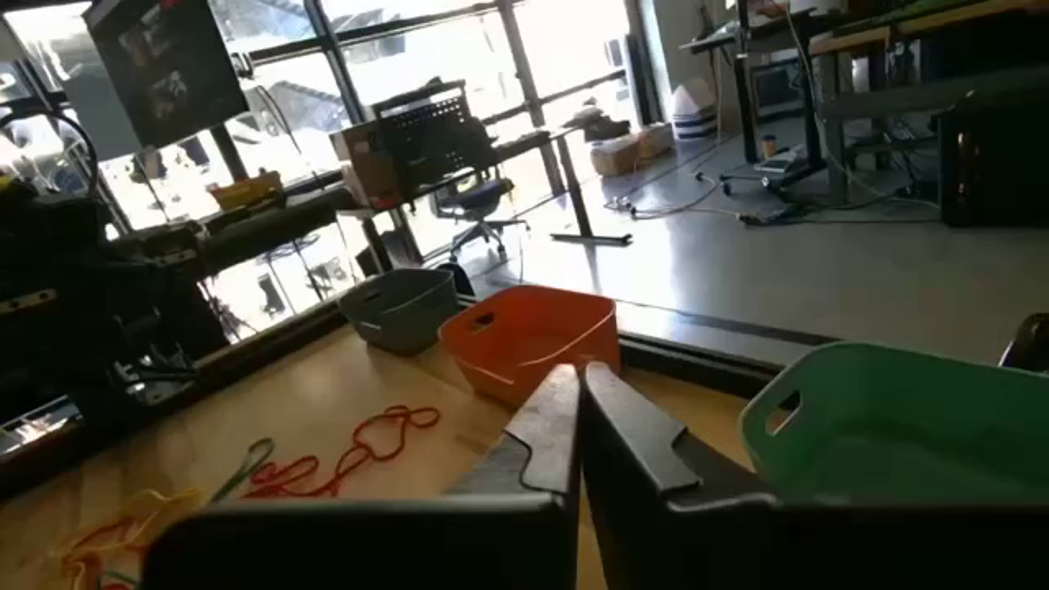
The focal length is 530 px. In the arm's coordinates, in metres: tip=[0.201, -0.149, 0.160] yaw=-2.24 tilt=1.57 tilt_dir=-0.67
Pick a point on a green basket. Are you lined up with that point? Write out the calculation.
Green basket: at (915, 428)
Where the gripper would land if it went straight down: below the image
Offset right in the image ≈ 0.150 m
Offset up in the image ≈ 0.136 m
Image right, in the arm's axes = (cos(yaw), sin(yaw)) = (cos(-2.24), sin(-2.24)) = (-0.620, -0.784)
Image up, in the arm's axes = (-sin(yaw), cos(yaw)) = (0.784, -0.620)
Move = offset right × image right + offset up × image up = 0.150 × (-0.620, -0.784) + 0.136 × (0.784, -0.620) = (0.014, -0.202) m
Goal = tip + move = (0.201, -0.149) + (0.014, -0.202) = (0.215, -0.351) m
Length of the move = √(0.014² + (-0.202)²) = 0.202 m
Lined up (within 0.02 m)? 0.202 ≥ 0.02, so no
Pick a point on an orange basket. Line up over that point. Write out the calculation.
Orange basket: at (533, 328)
Where the gripper would land if it went straight down: below the image
Offset right in the image ≈ -0.055 m
Offset up in the image ≈ 0.376 m
Image right, in the arm's axes = (cos(yaw), sin(yaw)) = (cos(-2.24), sin(-2.24)) = (-0.620, -0.784)
Image up, in the arm's axes = (-sin(yaw), cos(yaw)) = (0.784, -0.620)
Move = offset right × image right + offset up × image up = -0.055 × (-0.620, -0.784) + 0.376 × (0.784, -0.620) = (0.329, -0.190) m
Goal = tip + move = (0.201, -0.149) + (0.329, -0.190) = (0.530, -0.339) m
Length of the move = √(0.329² + (-0.190)²) = 0.380 m
Already lined up (within 0.02 m)? 0.380 ≥ 0.02, so no
